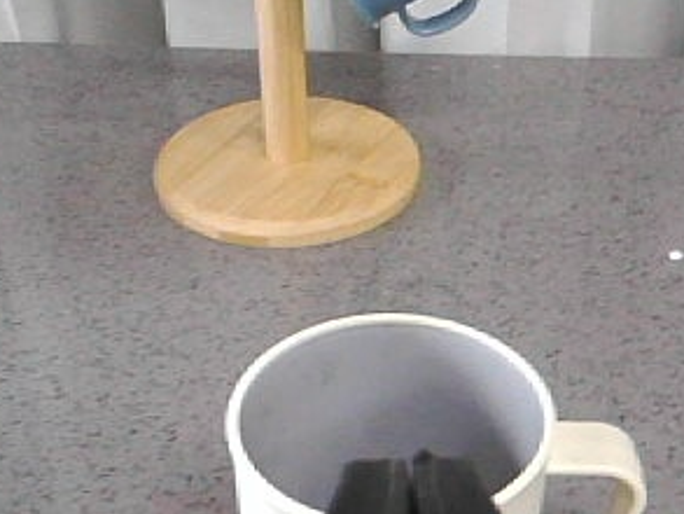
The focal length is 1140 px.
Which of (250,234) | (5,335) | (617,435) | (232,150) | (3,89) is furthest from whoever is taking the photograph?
(3,89)

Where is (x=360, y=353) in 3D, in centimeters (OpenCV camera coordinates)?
(0.5, 2.8, 32.5)

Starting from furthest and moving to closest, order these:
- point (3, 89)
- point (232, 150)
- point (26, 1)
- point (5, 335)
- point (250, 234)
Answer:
point (26, 1) > point (3, 89) > point (232, 150) > point (250, 234) > point (5, 335)

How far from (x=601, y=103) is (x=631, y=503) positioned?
36.9 centimetres

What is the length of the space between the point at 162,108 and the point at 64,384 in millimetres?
227

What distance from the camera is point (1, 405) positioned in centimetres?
44.3

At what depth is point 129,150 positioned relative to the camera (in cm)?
59.7

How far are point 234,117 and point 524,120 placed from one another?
0.508 feet

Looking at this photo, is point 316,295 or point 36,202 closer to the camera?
point 316,295

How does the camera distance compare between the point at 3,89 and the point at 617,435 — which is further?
the point at 3,89

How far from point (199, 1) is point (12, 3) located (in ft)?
0.361

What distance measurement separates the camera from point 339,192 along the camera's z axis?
0.540m

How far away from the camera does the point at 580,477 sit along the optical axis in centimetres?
39.8

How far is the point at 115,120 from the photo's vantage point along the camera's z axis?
0.626m

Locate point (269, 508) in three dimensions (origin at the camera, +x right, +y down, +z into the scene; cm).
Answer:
(-1.7, 5.9, 26.9)

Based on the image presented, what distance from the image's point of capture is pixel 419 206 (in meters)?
0.548

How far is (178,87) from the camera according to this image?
2.156 ft

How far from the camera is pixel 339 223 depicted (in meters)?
0.523

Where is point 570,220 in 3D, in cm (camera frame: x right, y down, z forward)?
(10.8, -1.7, 53.3)

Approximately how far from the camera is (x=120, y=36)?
0.733 m

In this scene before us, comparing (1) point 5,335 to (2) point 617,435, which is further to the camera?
(1) point 5,335

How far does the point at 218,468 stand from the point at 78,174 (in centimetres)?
22.4

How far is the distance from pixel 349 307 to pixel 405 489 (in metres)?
0.380
